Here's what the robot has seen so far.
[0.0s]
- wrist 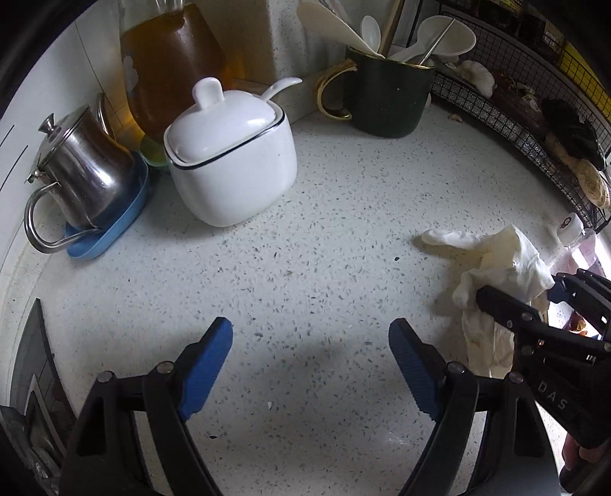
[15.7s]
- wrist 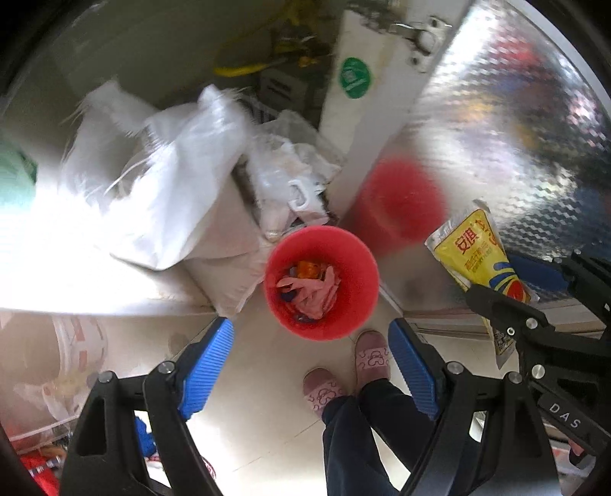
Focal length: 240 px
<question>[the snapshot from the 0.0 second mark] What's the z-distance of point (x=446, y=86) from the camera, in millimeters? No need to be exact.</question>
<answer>207</answer>
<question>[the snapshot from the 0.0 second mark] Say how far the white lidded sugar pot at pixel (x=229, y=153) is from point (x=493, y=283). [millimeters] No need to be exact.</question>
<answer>171</answer>
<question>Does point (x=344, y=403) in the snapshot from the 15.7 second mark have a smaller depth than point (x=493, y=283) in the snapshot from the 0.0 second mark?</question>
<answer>no</answer>
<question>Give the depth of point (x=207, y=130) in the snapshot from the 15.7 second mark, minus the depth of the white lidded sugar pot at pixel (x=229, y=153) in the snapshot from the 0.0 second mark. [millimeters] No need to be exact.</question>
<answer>27</answer>
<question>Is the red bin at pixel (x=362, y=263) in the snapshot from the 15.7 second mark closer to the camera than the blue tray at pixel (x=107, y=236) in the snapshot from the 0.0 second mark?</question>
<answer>no</answer>
